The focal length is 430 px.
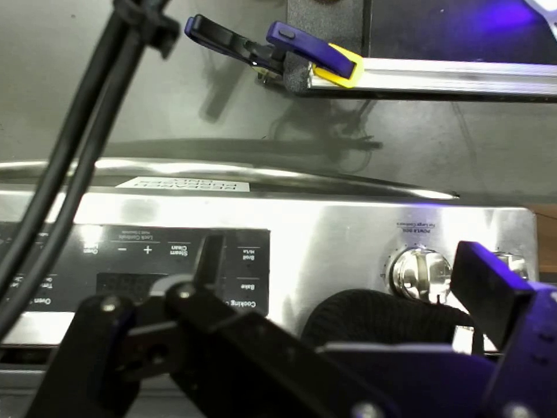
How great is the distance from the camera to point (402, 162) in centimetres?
128.5

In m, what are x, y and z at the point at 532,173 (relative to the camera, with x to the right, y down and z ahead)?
(0.777, -0.108, 1.334)

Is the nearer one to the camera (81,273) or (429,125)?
(81,273)

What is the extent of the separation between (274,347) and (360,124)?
4.018 feet

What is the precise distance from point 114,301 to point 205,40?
1.267 feet

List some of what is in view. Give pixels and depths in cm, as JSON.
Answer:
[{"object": "oven handle", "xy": [194, 169], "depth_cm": 48.5}]

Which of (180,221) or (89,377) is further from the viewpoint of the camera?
(180,221)

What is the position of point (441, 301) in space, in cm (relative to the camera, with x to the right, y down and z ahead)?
(13.6, 7.7, 36.1)

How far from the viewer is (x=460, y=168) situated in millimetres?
1307

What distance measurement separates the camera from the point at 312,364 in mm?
81

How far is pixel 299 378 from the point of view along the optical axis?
77 mm

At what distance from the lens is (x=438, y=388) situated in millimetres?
86

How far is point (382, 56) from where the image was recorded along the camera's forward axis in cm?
39.6

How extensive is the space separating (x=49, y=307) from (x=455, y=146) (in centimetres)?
121.4

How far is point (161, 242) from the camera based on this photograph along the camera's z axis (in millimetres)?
379

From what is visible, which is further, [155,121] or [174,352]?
[155,121]

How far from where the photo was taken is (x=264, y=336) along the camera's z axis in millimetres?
90

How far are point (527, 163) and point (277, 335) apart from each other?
1.462 metres
